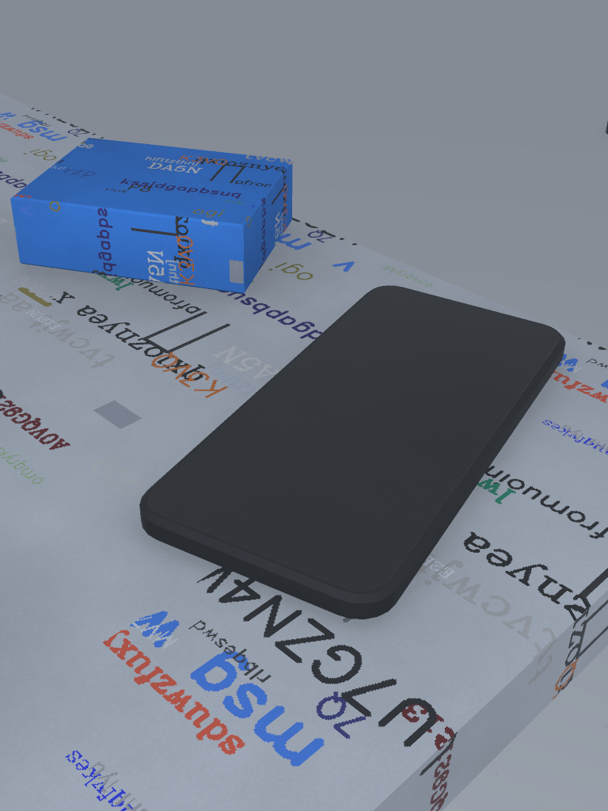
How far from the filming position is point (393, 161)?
2.616 meters

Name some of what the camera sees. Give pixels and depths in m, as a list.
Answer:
- box (156, 214): 0.360 m

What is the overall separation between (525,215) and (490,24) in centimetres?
180.3

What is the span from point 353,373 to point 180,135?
2564 mm

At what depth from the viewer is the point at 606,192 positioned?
2.468 metres

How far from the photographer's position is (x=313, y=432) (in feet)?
0.930

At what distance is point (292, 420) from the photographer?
288mm

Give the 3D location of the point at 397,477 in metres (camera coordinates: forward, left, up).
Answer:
(0.267, -0.024, -0.019)

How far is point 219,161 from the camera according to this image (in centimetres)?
40.3

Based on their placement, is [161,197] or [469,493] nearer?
[469,493]

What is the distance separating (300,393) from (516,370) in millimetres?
68

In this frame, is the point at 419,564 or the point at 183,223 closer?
the point at 419,564

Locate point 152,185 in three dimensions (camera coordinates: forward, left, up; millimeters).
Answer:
(381, 57, 82)

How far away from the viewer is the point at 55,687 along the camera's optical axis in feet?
0.715

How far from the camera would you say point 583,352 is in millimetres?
338

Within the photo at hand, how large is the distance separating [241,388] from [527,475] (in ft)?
0.301

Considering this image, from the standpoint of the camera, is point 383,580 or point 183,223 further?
point 183,223

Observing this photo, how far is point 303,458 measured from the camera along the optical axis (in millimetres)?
273
